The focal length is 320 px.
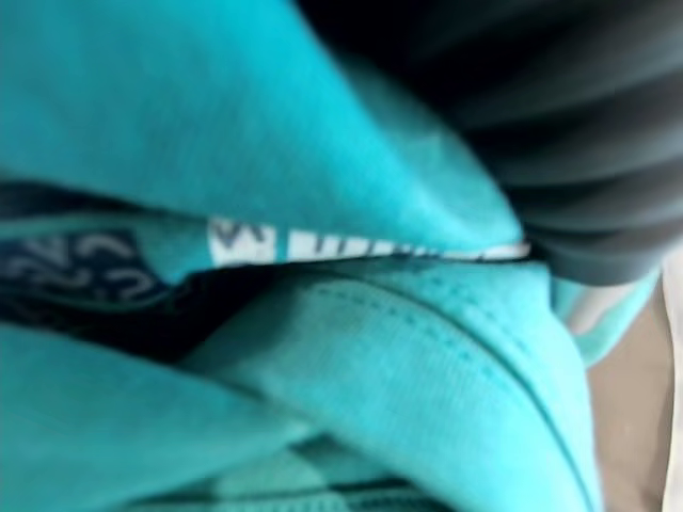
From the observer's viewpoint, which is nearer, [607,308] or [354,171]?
[354,171]

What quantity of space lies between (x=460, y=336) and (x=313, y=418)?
0.034 meters

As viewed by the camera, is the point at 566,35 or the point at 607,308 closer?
the point at 566,35

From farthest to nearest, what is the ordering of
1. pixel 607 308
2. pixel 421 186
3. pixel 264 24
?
1. pixel 607 308
2. pixel 421 186
3. pixel 264 24

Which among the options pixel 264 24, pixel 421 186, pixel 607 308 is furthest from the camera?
pixel 607 308

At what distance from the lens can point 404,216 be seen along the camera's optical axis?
6.0 centimetres

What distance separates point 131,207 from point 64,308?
28 mm

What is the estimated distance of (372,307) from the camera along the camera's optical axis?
0.221ft

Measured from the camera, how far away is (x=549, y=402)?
0.072 meters

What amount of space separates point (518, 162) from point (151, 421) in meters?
0.081

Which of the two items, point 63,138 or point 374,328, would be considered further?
point 374,328

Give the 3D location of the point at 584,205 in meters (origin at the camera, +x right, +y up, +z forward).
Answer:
(0.050, 0.013, 0.069)

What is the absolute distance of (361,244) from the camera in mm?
67

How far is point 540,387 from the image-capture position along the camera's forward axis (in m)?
0.071

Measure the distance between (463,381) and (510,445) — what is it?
0.015 m

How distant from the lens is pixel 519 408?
0.218 feet

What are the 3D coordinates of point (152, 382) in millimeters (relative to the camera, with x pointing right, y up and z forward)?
(-32, -19, 52)

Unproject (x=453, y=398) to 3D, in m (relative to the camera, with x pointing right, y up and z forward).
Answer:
(0.019, -0.025, 0.061)

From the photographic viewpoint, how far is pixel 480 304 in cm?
7.1

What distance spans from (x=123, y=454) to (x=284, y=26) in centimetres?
6.3

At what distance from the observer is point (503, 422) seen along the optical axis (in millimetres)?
63

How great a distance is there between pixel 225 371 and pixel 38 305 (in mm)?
38

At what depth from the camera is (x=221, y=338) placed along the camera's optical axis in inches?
2.51
